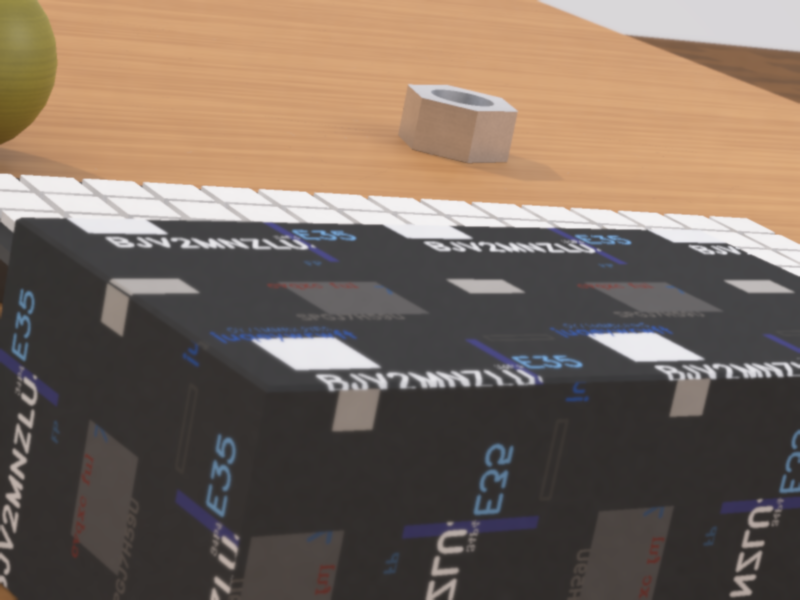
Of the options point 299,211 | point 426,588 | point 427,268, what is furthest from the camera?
point 299,211

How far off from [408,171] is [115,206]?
0.213 metres

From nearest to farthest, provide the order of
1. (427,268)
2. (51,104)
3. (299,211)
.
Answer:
(427,268) < (299,211) < (51,104)

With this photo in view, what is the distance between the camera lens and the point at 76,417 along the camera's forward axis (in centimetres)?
41.3

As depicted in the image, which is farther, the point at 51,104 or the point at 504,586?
the point at 51,104

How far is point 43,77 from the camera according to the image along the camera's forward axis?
73.4 centimetres

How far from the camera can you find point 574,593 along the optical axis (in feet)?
1.367

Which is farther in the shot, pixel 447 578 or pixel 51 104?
pixel 51 104

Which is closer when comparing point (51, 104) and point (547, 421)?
point (547, 421)

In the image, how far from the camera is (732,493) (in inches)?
17.00

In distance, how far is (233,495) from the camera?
37.1 centimetres

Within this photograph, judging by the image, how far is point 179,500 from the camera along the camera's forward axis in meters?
0.384

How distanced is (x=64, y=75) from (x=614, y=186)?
0.215 m

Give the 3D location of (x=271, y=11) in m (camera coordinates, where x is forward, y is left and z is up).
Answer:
(1.142, 0.062, 0.140)

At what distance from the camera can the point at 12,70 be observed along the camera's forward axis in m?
0.722

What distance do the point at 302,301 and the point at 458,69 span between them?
0.681m

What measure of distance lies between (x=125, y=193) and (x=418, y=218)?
93 mm

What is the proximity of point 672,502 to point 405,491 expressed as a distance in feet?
0.201

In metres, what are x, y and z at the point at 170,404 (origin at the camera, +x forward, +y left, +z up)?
(0.387, 0.038, -0.017)

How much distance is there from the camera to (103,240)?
42.6 centimetres

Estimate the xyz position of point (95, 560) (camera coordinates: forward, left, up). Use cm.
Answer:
(40.7, 5.3, -4.5)

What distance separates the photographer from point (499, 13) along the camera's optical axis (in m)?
1.284
